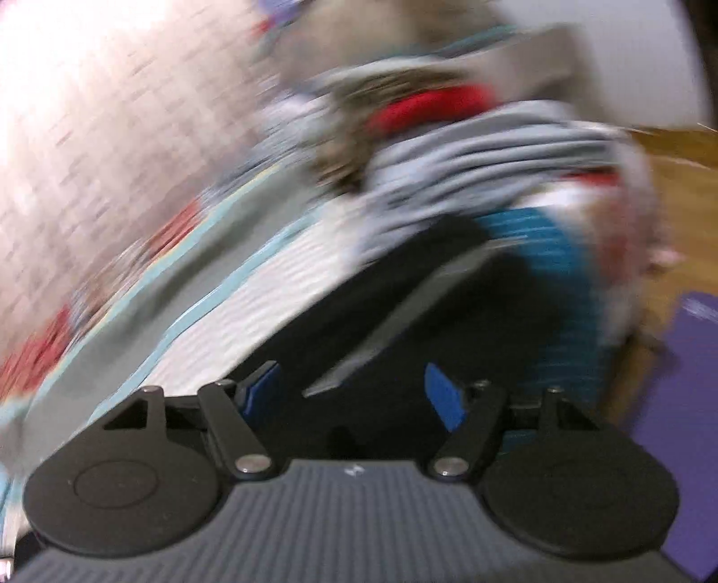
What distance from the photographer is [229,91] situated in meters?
1.26

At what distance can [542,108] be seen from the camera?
311 millimetres

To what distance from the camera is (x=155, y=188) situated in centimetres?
125.0

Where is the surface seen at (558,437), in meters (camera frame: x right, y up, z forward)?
(0.044, -0.032, 0.058)

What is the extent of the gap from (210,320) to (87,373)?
1.712 feet

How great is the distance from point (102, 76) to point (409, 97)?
1465 millimetres

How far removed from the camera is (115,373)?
0.62 m

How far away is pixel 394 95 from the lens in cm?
40.6

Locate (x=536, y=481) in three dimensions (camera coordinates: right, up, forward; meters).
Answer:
(0.033, -0.035, 0.047)

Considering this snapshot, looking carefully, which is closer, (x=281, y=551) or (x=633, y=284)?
(x=281, y=551)

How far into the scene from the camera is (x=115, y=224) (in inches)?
47.02

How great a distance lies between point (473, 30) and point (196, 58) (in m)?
1.19

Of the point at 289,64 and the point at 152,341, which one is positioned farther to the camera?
the point at 289,64

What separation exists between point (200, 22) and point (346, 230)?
149.9 centimetres

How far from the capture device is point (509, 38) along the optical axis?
1.418ft

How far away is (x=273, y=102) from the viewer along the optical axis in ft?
4.49

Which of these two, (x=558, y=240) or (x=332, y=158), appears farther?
(x=332, y=158)
